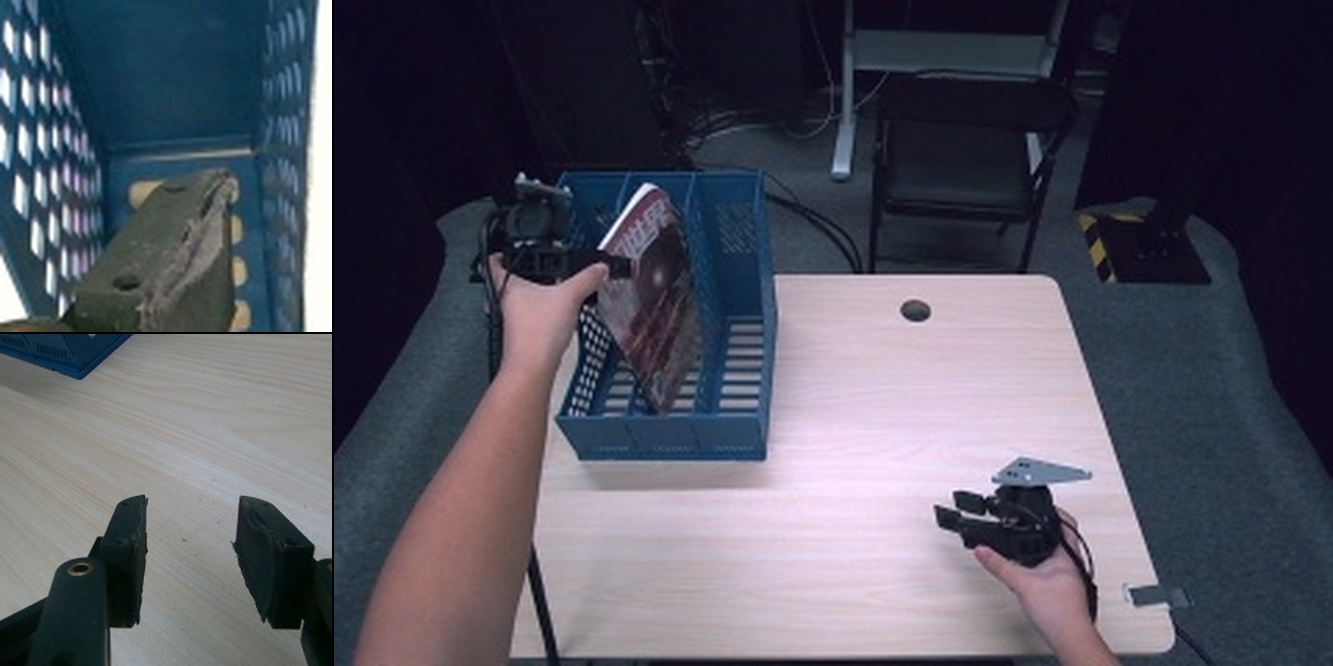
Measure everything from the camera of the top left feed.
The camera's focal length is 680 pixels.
[request] Estimate the camera's range to the point at (139, 170).
[reply] roughly 39.3 centimeters
[request] Depth of the point at (98, 286) from the viewer?
[reply] roughly 7.7 centimeters
[request] What's the camera depth reading for the point at (155, 267)?
[reply] roughly 7.9 centimeters
[request] Can you tell if the point at (145, 271) is closer to the camera than the point at (296, 186)?
[reply] yes
[request] Tell me the distance from the viewpoint to the point at (258, 214).
[reply] roughly 37.2 centimeters
[request] What's the camera depth reading for the point at (101, 7)?
[reply] roughly 29.2 centimeters
